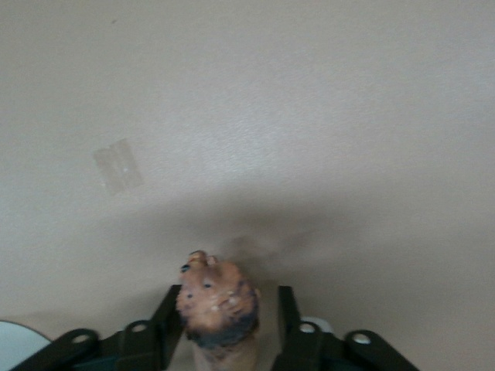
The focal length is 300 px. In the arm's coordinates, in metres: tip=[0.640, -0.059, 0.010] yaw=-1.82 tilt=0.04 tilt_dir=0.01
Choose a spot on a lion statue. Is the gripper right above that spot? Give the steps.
Lion statue: at (218, 301)
Spot straight below the gripper: (231, 302)
Gap right in the picture ≈ -0.001 m
Gap up in the picture ≈ 0.023 m
Picture right, in the arm's axes = (cos(yaw), sin(yaw)) = (cos(-1.82), sin(-1.82)) = (-0.247, -0.969)
Picture up, in the arm's axes = (-sin(yaw), cos(yaw)) = (0.969, -0.247)
Move = gap right × picture right + gap up × picture up = -0.001 × (-0.247, -0.969) + 0.023 × (0.969, -0.247) = (0.023, -0.005) m
New position = tip + move = (0.640, -0.059) + (0.023, -0.005) = (0.663, -0.064) m
Length of the move = √(0.023² + (-0.005)²) = 0.024 m
Lined up (within 0.02 m)? 0.024 ≥ 0.02, so no
